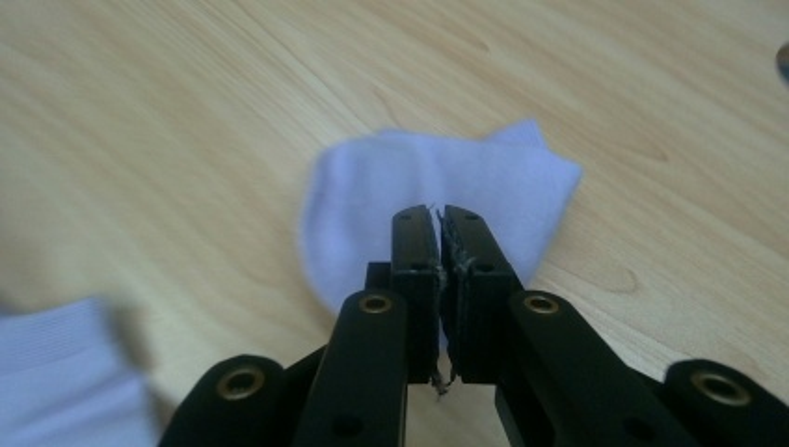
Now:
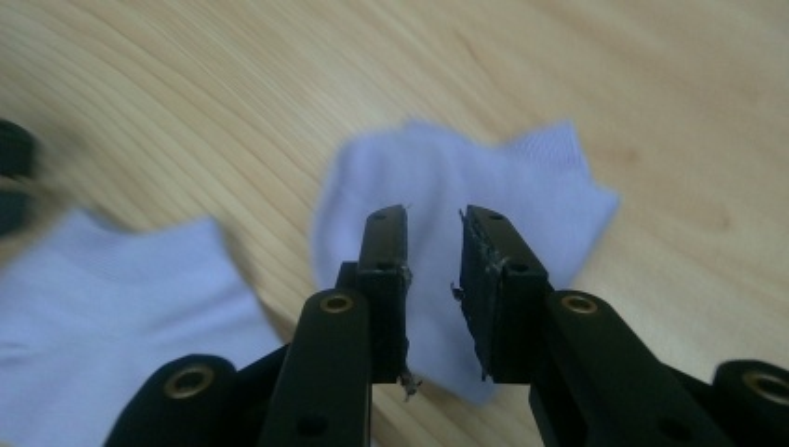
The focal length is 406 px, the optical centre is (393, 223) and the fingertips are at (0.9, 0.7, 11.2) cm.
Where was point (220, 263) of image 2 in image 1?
[99, 349]
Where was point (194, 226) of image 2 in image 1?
[73, 308]
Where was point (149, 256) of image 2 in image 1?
[24, 342]
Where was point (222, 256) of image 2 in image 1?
[102, 341]
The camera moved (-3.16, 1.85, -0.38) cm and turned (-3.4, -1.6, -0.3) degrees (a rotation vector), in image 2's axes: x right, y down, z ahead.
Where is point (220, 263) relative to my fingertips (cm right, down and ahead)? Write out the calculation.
Same point in image 1: (99, 349)
Lens distortion: small
With the camera's turn undone = (99, 349) rotated by (3.4, 1.6, 0.3) degrees = (120, 319)
Parallax in x = 120 - 220 = -100 px
Pixels from centre = 120 - 393 = -273 px
Depth = (focal length * move right - pixels from centre * move ahead) / parallax = (406 * (-3.16) - (-273) * (-0.38)) / (-100) = (-1282.96 - 103.74) / (-100) = -1386.7 / (-100) = 13.9 cm
Right of the camera = (x - centre x) * depth / focal length = (220 - 393) * 13.9 / 406 = -5.9 cm
Down from the camera = (y - centre y) * depth / focal length = (263 - 223) * 13.9 / 406 = 1.4 cm
From the fingertips = (right, down, depth) - fingertips = (-5.9, 1.4, 13.9) - (0.9, 0.7, 11.2) = (-6.8, 0.7, 2.7) cm
Is that point where the fingertips would close? no
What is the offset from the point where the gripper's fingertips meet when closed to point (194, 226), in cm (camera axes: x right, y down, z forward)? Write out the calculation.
Same point in image 1: (73, 308)
Lens distortion: small
With the camera's turn undone = (73, 308) rotated by (3.4, 1.6, 0.3) degrees = (94, 280)
Parallax in x = 94 - 194 = -100 px
Pixels from centre = 94 - 393 = -299 px
Depth = (focal length * move right - pixels from centre * move ahead) / parallax = (406 * (-3.16) - (-299) * (-0.38)) / (-100) = (-1282.96 - 113.62) / (-100) = -1396.58 / (-100) = 14.0 cm
Right of the camera = (x - centre x) * depth / focal length = (194 - 393) * 14.0 / 406 = -6.9 cm
Down from the camera = (y - centre y) * depth / focal length = (226 - 223) * 14.0 / 406 = 0.1 cm
From the fingertips = (right, down, depth) - fingertips = (-6.9, 0.1, 14.0) - (0.9, 0.7, 11.2) = (-7.8, -0.6, 2.8) cm
Is that point where the fingertips would close? no
